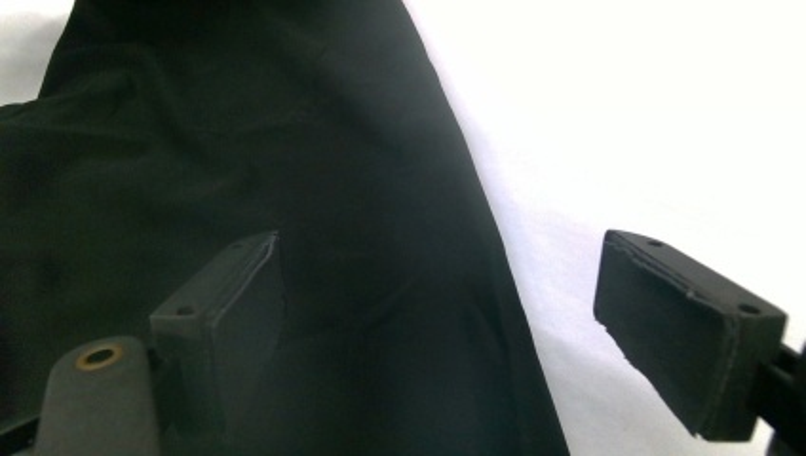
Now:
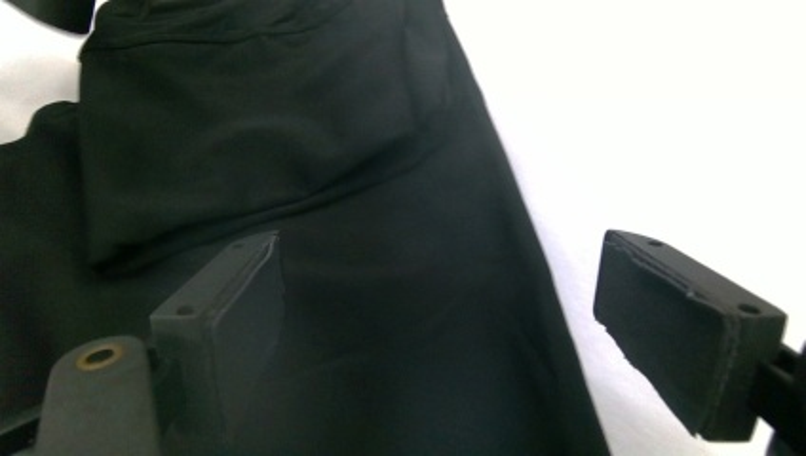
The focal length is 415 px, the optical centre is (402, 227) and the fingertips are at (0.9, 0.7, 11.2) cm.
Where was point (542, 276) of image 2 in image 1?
[498, 256]
